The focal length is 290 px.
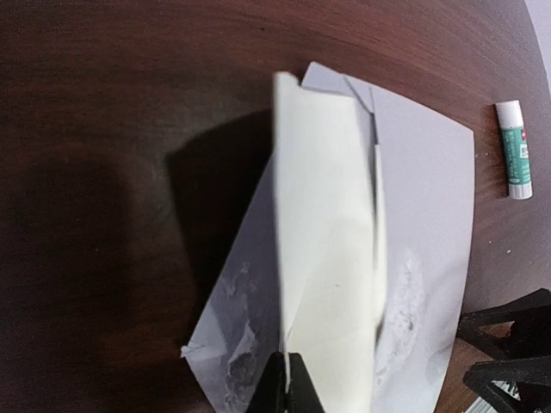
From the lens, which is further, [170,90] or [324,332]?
[324,332]

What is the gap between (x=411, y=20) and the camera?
14.0 cm

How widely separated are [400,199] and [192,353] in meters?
0.115

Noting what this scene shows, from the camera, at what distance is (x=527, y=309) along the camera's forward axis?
0.141 meters

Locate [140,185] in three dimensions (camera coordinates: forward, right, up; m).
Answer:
(0.082, -0.044, 0.009)

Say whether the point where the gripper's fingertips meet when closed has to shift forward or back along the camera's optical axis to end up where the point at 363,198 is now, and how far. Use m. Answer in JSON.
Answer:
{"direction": "forward", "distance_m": 0.027}

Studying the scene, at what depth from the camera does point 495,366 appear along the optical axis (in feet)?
0.375

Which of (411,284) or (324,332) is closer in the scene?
(324,332)

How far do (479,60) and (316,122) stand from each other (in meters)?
0.204

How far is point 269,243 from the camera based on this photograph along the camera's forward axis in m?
0.102

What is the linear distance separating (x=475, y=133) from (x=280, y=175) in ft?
0.561

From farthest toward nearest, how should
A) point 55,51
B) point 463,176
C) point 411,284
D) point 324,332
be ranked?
point 463,176 → point 411,284 → point 324,332 → point 55,51

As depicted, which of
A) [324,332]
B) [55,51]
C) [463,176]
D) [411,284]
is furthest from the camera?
[463,176]

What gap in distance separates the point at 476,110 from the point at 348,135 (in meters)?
0.146

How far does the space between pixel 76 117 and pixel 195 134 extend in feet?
0.132

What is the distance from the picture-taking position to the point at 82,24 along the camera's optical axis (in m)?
0.066

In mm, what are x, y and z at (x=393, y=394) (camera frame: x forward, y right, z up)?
(146, 68, -110)

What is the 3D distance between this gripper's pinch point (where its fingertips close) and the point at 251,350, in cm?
1.4

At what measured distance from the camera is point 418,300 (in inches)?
5.81

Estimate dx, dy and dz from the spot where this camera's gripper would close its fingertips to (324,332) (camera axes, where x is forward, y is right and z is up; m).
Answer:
(0.020, 0.016, 0.004)

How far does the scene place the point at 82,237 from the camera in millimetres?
74

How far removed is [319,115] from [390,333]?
0.114m

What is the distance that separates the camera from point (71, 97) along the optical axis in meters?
0.069

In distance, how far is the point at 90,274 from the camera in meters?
0.076

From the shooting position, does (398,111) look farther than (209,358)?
Yes

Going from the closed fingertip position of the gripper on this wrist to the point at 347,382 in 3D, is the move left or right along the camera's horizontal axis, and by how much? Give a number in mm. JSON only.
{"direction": "right", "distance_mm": 30}

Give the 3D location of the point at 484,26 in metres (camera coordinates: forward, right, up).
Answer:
(0.200, 0.203, 0.191)
